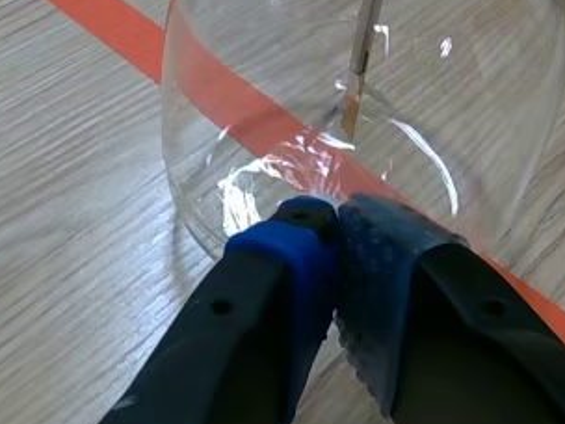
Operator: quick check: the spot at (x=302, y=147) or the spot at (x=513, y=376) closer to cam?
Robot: The spot at (x=513, y=376).
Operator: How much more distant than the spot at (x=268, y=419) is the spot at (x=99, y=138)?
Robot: About 0.114 meters.
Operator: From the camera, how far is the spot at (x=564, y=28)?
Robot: About 0.152 meters.
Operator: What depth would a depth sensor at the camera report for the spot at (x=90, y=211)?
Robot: About 0.204 meters.
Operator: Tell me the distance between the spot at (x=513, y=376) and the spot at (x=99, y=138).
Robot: About 0.167 meters.
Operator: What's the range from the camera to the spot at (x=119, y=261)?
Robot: About 0.195 meters.
